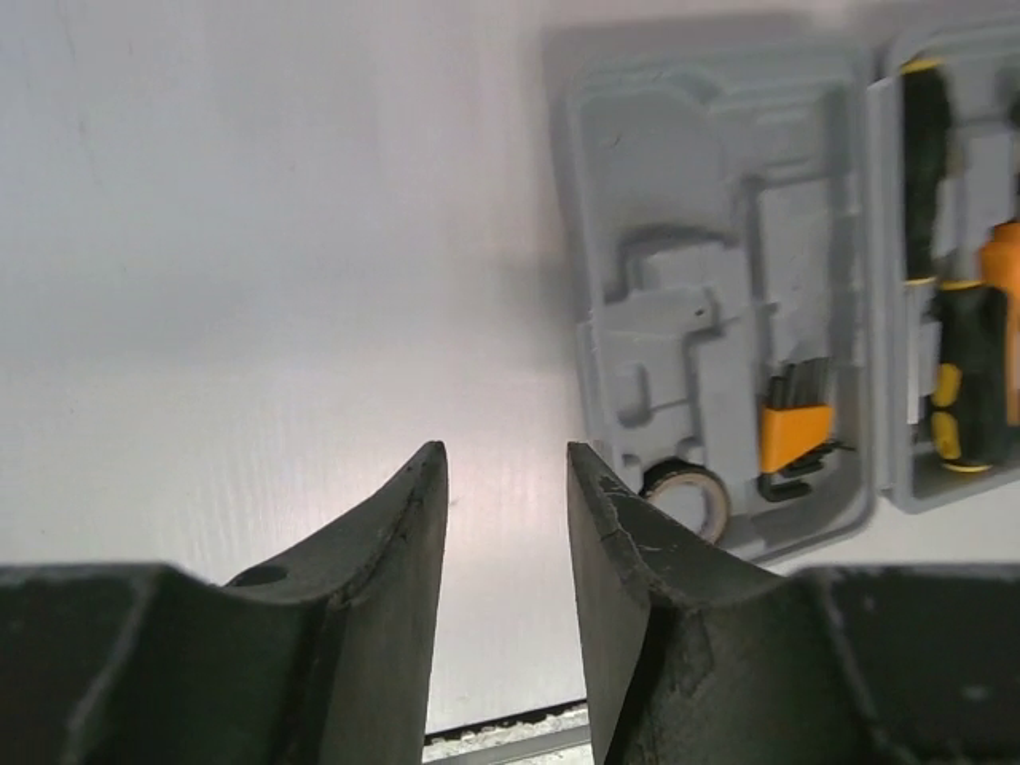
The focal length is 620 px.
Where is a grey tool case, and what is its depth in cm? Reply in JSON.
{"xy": [730, 176], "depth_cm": 23.7}
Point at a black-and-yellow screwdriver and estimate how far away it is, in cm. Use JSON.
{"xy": [968, 399], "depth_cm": 26.5}
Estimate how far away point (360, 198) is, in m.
0.207
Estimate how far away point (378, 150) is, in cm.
20.6
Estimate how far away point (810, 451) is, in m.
0.270
